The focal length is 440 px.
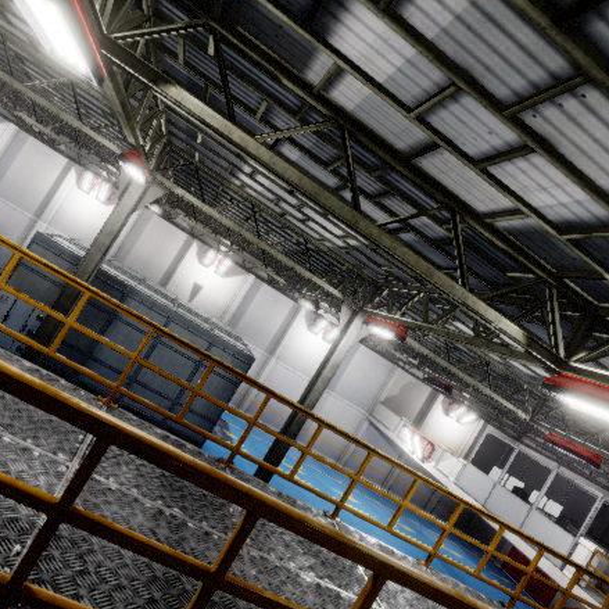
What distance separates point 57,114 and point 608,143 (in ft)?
40.3

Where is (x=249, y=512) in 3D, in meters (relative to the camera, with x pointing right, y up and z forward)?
(-0.34, -1.25, 2.68)

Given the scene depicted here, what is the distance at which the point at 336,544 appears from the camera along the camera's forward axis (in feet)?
9.34

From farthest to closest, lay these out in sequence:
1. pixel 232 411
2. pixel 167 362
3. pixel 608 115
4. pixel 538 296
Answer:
pixel 167 362 → pixel 538 296 → pixel 232 411 → pixel 608 115

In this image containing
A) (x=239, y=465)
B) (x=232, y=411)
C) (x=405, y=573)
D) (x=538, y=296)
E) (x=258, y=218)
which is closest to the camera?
(x=405, y=573)

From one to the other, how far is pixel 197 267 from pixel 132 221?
4.69m

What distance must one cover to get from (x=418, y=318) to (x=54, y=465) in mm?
14054

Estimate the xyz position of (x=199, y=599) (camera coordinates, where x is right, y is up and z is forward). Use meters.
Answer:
(-0.64, -1.77, 2.64)

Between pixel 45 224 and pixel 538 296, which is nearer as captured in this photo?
pixel 538 296

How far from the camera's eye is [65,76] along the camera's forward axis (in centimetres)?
1123

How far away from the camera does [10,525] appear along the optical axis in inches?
124

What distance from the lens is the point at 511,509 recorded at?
18618 mm

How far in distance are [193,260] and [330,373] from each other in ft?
53.2

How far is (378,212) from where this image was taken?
844cm

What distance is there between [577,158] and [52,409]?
4.68m

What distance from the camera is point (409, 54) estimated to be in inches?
161

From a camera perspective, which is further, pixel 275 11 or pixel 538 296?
pixel 538 296

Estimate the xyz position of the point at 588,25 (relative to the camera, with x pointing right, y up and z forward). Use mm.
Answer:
(1833, 1811, 2981)

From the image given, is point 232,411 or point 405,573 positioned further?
point 232,411

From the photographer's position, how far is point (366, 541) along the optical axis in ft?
23.8

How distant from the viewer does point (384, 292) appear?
44.2 ft

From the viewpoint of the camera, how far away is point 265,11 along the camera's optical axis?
460 cm

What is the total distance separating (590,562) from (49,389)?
61.5 ft
